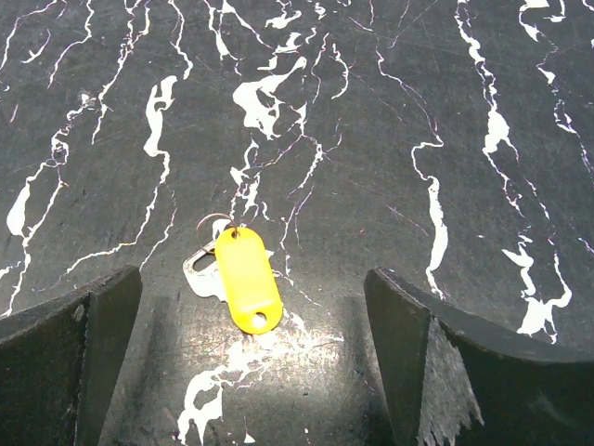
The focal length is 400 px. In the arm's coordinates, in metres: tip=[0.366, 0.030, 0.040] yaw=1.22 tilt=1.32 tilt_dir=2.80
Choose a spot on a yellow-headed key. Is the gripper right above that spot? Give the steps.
Yellow-headed key: at (239, 251)
Going straight down, the gripper lands at: (253, 293)
Offset right in the image ≈ -0.006 m
Offset up in the image ≈ 0.019 m
Image right, in the arm's axes = (cos(yaw), sin(yaw)) = (cos(1.22), sin(1.22)) = (0.344, 0.939)
Image up, in the arm's axes = (-sin(yaw), cos(yaw)) = (-0.939, 0.344)
Move = offset right * image right + offset up * image up = -0.006 * (0.344, 0.939) + 0.019 * (-0.939, 0.344) = (-0.020, 0.001) m
Target = tip + move = (0.366, 0.030) + (-0.020, 0.001) = (0.346, 0.031) m
Distance to move = sqrt((-0.020)^2 + 0.001^2) = 0.02002 m
Lined up (within 0.02 m)? 0.02002 >= 0.02, so no
